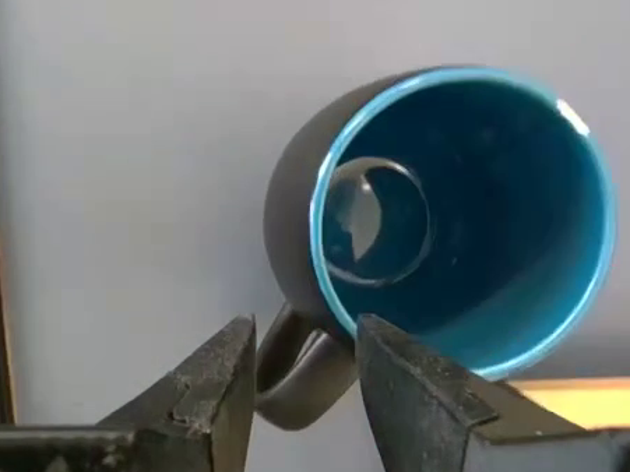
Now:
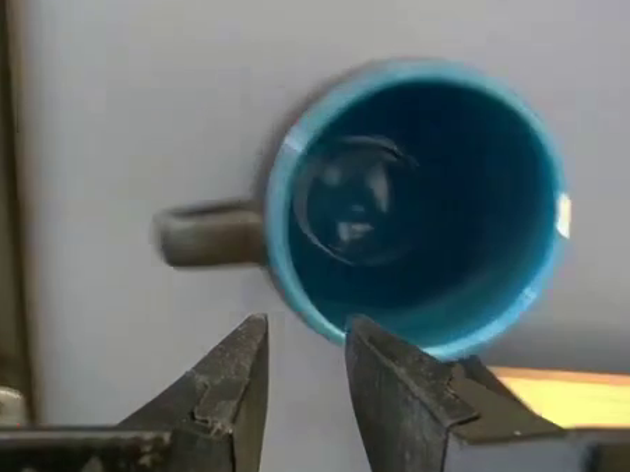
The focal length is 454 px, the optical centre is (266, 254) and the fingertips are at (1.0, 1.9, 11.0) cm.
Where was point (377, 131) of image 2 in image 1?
[380, 150]
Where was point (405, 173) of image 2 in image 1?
[414, 191]
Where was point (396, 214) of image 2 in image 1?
[409, 229]
